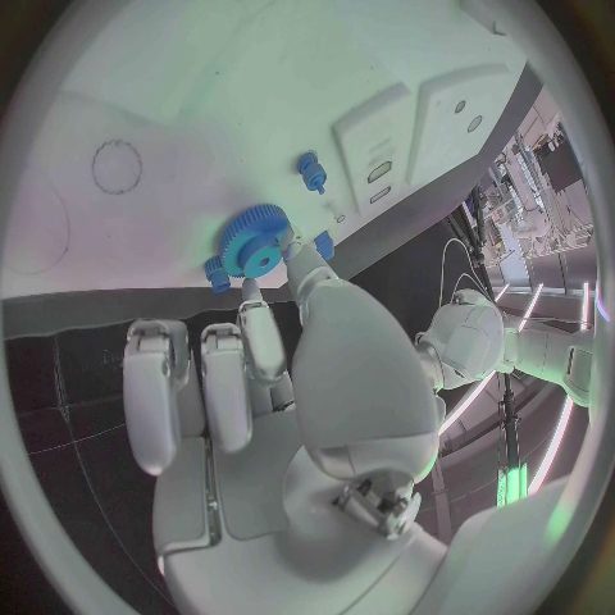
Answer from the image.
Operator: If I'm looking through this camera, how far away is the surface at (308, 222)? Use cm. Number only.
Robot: 16.5
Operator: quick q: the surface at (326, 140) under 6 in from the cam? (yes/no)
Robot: yes
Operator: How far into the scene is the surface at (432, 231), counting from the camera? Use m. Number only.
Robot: 0.525
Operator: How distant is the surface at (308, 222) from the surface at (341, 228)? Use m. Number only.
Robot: 0.067
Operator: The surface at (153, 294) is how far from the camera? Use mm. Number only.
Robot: 126
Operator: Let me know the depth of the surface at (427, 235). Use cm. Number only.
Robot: 53.8
